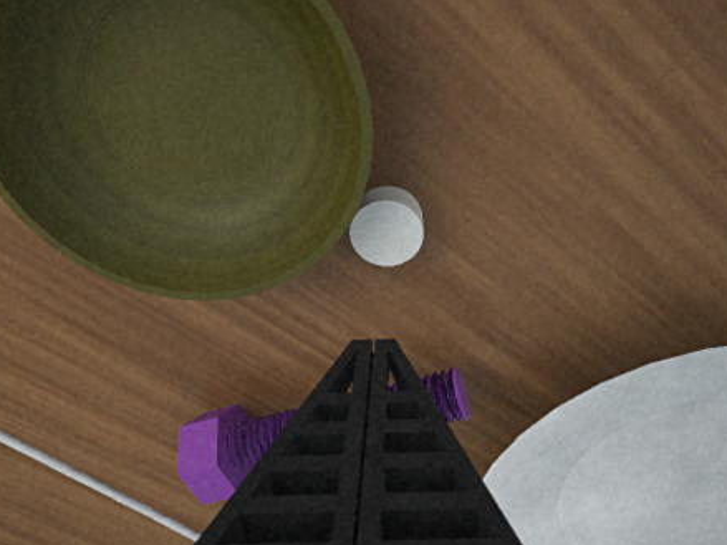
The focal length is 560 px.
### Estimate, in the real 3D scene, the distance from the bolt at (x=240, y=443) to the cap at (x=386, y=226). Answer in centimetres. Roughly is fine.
11

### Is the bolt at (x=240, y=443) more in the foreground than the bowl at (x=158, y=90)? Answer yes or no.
no

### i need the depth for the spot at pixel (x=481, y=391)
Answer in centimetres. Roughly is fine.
22

